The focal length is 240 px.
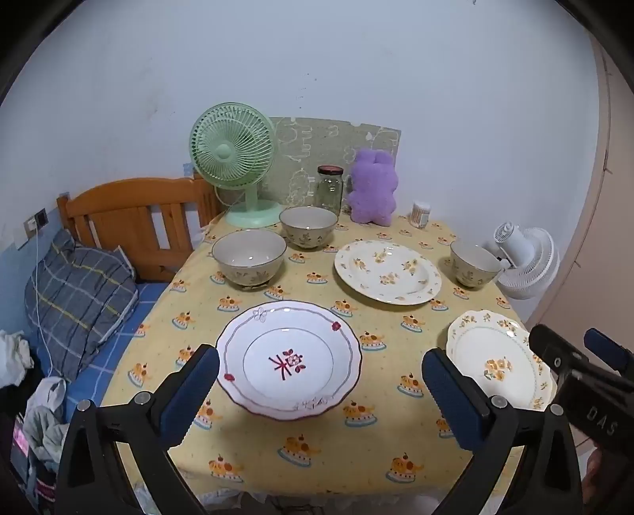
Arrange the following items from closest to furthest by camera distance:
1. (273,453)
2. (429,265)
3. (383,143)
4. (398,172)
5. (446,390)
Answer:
(446,390) → (273,453) → (429,265) → (383,143) → (398,172)

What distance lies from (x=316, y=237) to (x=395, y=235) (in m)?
0.262

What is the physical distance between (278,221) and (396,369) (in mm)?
497

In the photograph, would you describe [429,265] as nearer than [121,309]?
Yes

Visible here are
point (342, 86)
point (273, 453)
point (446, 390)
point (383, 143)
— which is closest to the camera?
point (446, 390)

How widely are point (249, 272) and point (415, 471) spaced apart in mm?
353

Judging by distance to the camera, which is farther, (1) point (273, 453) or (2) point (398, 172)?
(2) point (398, 172)

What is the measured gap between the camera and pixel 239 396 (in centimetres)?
23.0

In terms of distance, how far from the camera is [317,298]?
0.418 meters

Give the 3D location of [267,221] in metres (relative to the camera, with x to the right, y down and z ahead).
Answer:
(-0.141, -0.150, 0.636)

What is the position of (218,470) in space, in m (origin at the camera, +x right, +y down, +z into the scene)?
(-0.106, 0.203, 0.178)

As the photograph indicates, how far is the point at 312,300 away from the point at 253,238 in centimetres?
16.6

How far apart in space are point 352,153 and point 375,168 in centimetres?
10.0

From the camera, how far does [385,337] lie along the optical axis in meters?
0.354

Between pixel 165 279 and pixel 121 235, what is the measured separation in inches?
11.59

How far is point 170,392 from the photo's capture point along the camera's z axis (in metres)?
0.068

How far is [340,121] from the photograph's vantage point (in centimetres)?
61.5

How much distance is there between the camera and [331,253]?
540 mm

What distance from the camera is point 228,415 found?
0.776ft

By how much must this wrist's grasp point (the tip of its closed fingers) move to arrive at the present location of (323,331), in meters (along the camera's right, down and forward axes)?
(0.005, 0.041, 0.204)

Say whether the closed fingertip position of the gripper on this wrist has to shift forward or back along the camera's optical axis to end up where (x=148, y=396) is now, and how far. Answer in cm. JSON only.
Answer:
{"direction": "back", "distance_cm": 6.8}

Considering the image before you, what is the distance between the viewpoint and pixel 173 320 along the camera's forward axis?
0.341m

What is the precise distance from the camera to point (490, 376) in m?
0.282

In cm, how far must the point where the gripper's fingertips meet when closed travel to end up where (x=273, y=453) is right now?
17.7

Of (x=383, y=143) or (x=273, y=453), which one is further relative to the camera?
(x=383, y=143)

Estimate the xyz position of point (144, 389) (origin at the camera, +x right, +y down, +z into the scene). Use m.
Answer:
(-0.232, 0.150, 0.236)

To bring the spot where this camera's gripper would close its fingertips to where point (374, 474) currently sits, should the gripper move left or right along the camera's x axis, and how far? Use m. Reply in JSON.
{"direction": "right", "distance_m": 0.058}
